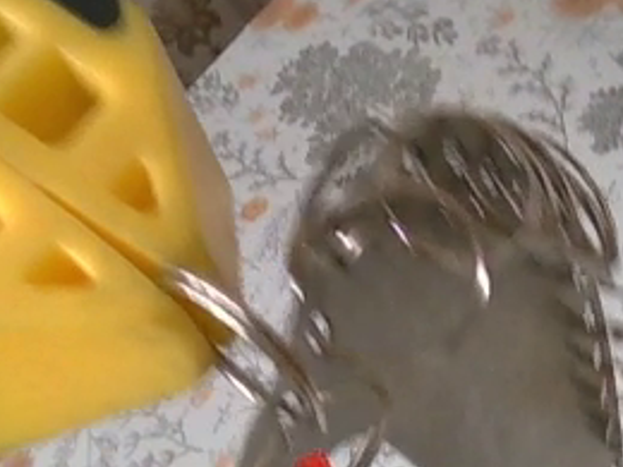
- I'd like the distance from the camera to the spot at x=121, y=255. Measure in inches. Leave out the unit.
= 3.9
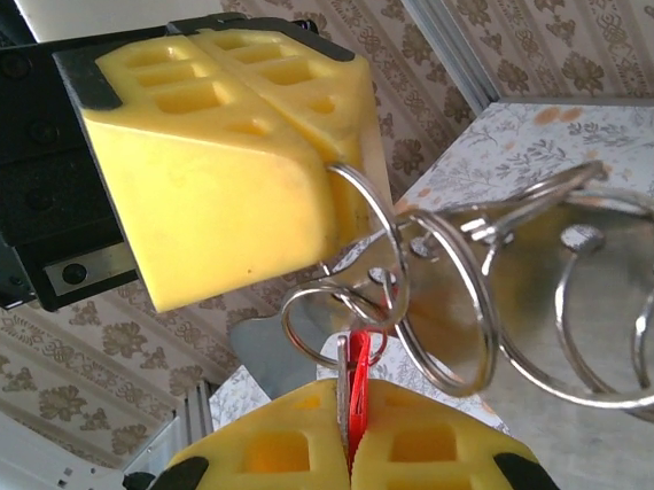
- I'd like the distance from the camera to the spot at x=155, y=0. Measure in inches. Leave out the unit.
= 4.7
